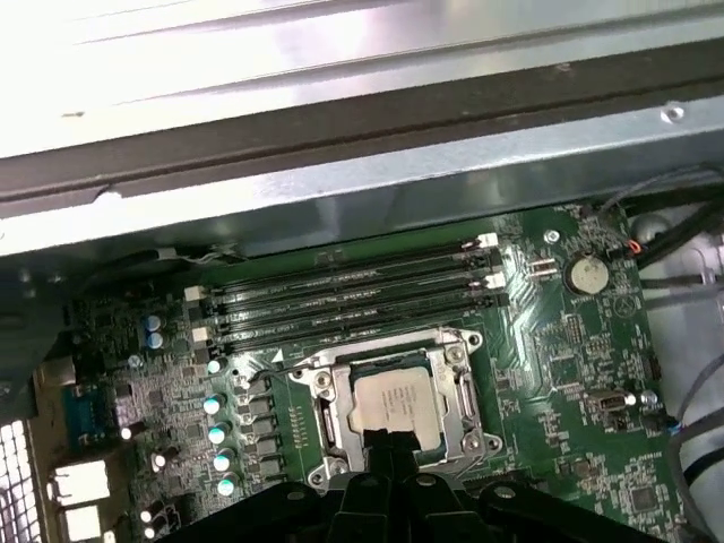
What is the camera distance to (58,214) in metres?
0.087

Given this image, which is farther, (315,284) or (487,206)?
(315,284)

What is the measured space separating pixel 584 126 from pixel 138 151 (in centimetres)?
8.9

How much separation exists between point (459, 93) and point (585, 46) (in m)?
0.236

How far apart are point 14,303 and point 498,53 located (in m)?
0.276

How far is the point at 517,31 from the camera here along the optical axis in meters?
0.268

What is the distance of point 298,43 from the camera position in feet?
0.876

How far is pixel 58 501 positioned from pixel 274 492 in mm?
152

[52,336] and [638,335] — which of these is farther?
[638,335]

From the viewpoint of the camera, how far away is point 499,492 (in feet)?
0.351

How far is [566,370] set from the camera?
0.238 meters

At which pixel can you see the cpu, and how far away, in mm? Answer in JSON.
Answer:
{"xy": [393, 402], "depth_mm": 226}

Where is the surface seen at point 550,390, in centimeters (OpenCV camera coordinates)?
(10.0, 6.1, 23.7)

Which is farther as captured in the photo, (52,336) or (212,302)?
(212,302)

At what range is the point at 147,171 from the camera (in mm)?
86

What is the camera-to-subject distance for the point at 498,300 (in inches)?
9.40

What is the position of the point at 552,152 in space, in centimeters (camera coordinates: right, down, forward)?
(3.9, -2.5, 9.0)

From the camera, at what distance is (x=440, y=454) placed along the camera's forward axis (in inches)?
8.99
